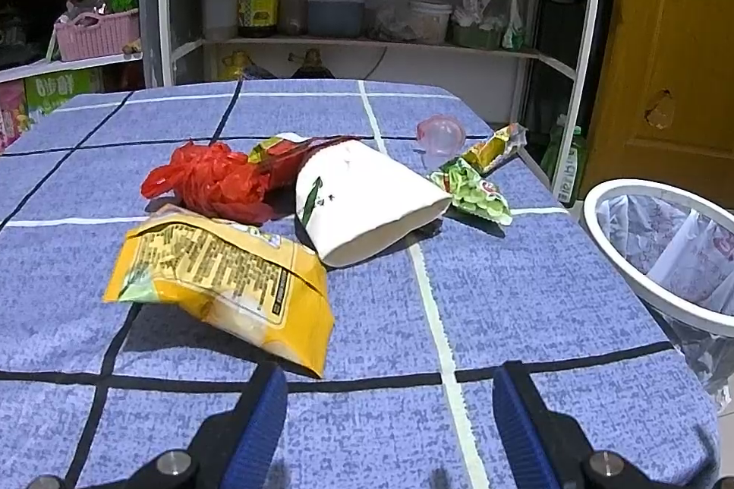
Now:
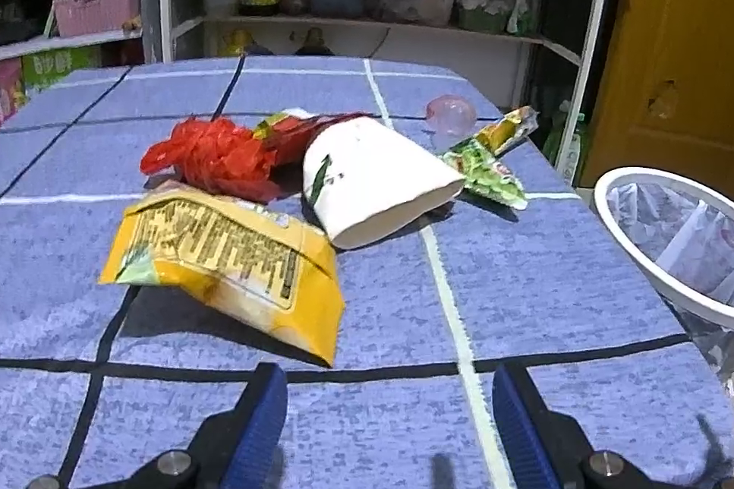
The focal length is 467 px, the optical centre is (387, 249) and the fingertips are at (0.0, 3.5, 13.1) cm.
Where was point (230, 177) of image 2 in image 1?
[226, 200]
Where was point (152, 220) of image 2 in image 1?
[152, 242]
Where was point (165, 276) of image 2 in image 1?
[164, 294]
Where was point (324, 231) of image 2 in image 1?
[315, 250]
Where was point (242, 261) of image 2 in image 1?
[235, 280]
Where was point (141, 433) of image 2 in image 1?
[143, 440]
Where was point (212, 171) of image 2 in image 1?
[209, 195]
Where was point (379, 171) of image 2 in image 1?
[367, 192]
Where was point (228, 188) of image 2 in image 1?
[224, 211]
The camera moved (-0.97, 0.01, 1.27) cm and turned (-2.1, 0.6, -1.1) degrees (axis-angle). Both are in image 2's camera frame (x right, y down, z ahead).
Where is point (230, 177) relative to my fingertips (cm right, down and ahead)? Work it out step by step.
In image 1: (226, 200)
Lens distortion: small
With the camera's turn undone = (226, 200) rotated by (2.1, -0.6, 1.1) degrees = (221, 179)
Shift in x = 221 - 230 = -9 px, too small to triangulate
Depth by eye ≈ 26.4 cm
Right of the camera ≈ -9.3 cm
Down from the camera ≈ -4.3 cm
From the fingertips = (right, down, depth) - fingertips = (-9.3, -4.3, 26.4) - (0.0, 3.5, 13.1) = (-9.3, -7.8, 13.3) cm
Between the fingers? no
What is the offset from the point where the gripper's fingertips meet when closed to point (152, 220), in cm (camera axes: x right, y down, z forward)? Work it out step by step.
In image 1: (152, 242)
Lens distortion: too large to triangulate
Depth by eye ≈ 19.5 cm
Right of the camera ≈ -10.8 cm
Down from the camera ≈ -1.3 cm
From the fingertips = (right, down, depth) - fingertips = (-10.8, -1.3, 19.5) - (0.0, 3.5, 13.1) = (-10.8, -4.8, 6.4) cm
Between the fingers? no
